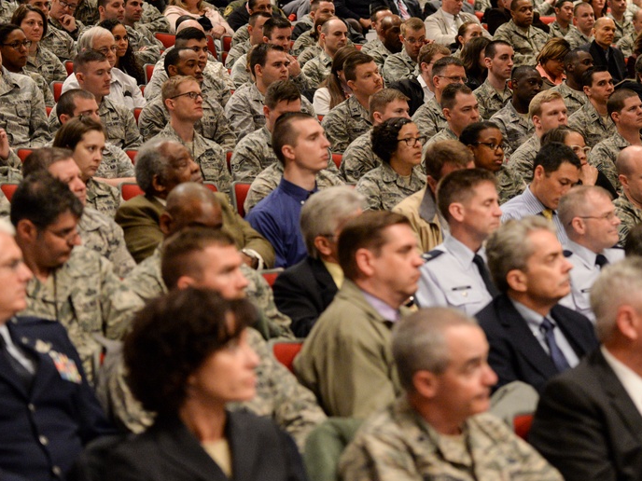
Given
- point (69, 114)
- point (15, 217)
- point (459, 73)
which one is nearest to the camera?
point (15, 217)

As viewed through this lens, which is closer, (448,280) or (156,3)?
(448,280)

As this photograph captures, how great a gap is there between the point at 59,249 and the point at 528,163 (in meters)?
3.00

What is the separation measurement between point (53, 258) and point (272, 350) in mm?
713

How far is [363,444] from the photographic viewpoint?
6.37 ft

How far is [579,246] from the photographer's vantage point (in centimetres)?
349

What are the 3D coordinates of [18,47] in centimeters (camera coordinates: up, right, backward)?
(105, -163, -587)

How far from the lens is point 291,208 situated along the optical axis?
4.06 m

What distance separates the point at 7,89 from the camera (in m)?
5.55

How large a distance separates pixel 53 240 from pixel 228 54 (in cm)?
489

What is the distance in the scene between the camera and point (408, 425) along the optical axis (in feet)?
6.50

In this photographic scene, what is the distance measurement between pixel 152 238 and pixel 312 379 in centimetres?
145

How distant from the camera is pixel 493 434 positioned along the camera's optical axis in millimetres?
2064

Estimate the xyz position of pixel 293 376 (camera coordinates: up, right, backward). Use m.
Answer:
(-0.31, -0.06, -2.43)

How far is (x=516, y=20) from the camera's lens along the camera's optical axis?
8311mm

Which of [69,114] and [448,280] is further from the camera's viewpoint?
[69,114]

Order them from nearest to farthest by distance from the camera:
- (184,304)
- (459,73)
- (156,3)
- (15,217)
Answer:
1. (184,304)
2. (15,217)
3. (459,73)
4. (156,3)

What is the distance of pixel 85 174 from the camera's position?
425 cm

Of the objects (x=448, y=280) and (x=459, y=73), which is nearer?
(x=448, y=280)

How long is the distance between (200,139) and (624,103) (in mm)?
2339

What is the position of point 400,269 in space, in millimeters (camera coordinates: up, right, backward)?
(-71, 193, -2588)

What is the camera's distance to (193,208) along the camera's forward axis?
10.0 ft

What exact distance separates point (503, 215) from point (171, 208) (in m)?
1.52
